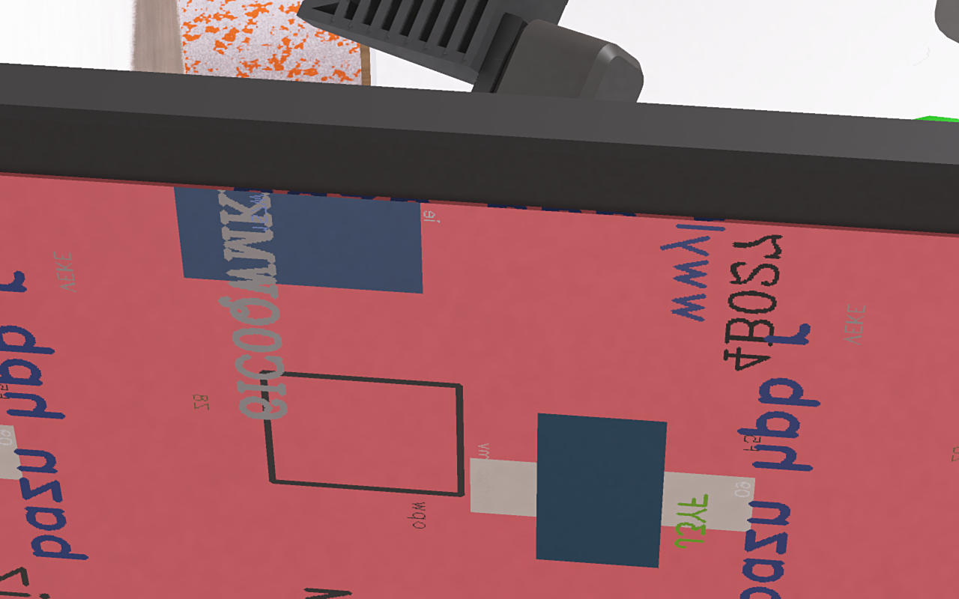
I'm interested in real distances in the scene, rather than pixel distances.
distance from the spot at (141,396) to the spot at (55,510) is roughly 25 mm
From where the picture was taken, the spot at (141,396) is about 349 mm away.
Along the camera's viewing axis, the spot at (356,290) is 333 mm out.
Of the spot at (347,19) and the spot at (55,510), the more distant from the viewpoint is the spot at (347,19).
The distance between the lens and the spot at (651,102) is 1008 mm.
In this image, the depth of the spot at (289,202) is roughly 324 mm.
From the look of it, the spot at (805,383) is 337 mm from the camera.
The estimated distance from the spot at (289,202) to the spot at (347,19) is 500 mm.
